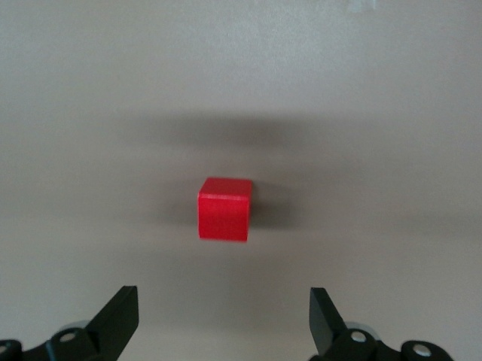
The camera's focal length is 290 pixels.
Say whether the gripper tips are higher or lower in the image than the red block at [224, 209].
lower
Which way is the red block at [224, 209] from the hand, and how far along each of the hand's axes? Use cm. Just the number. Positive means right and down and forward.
[-0.7, -3.0, +10.7]
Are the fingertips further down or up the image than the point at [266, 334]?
up
